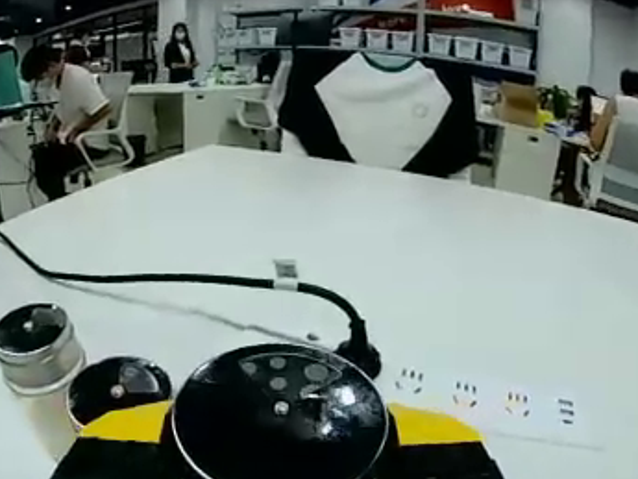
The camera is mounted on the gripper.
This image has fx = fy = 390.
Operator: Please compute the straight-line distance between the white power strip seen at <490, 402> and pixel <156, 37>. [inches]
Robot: 240.0 in
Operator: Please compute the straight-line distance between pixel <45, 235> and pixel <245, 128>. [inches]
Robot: 119.9 in
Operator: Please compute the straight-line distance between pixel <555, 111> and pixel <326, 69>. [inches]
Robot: 89.5 in
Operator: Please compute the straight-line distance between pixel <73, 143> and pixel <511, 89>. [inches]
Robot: 107.6 in
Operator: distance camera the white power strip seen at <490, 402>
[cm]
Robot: 23.9 cm
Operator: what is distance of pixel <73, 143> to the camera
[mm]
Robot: 1810 mm
